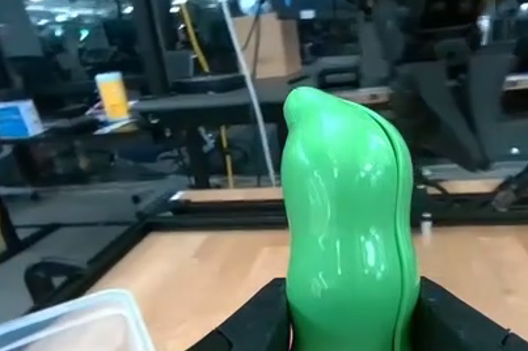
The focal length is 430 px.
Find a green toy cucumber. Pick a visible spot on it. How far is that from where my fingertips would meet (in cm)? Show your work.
Where the fingertips would meet: pixel (349, 298), depth ≈ 11.0 cm
Green toy cucumber: pixel (346, 172), depth ≈ 8.1 cm
Forward = object depth − fingertip depth = 8.1 − 11.0 = -2.9 cm
Right of the fingertips ≈ -0.3 cm
Down from the fingertips ≈ -2.9 cm
Total distance = √(forward² + right² + down²) = √((-2.9)² + (-0.3)² + (-2.9)²) = 4.1 cm
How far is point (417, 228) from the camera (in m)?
0.580
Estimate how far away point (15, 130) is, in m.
1.875
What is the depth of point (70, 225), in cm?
297.4
